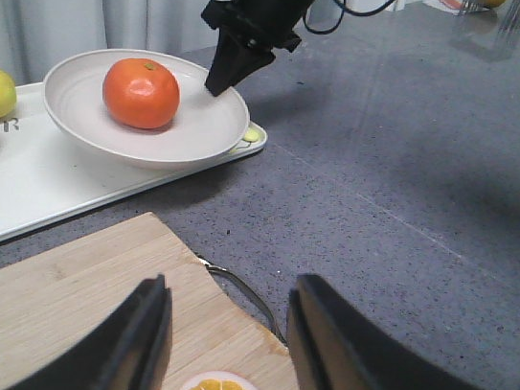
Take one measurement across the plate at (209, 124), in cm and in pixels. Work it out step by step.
True size ≈ 19.0 cm
Edges: (53, 68), (236, 143)
Apparent size = √((236 − 53)² + (143 − 68)²) = 198 px
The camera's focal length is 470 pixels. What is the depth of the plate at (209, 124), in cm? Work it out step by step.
Depth = focal length × true size / apparent size = 470 × 19.0 / 198 = 45.1 cm
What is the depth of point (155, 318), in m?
0.10
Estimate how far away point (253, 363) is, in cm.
30.8
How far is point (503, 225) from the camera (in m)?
0.48
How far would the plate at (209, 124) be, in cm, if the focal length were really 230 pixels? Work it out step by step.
Depth = focal length × true size / apparent size = 230 × 19.0 / 198 = 22.1 cm
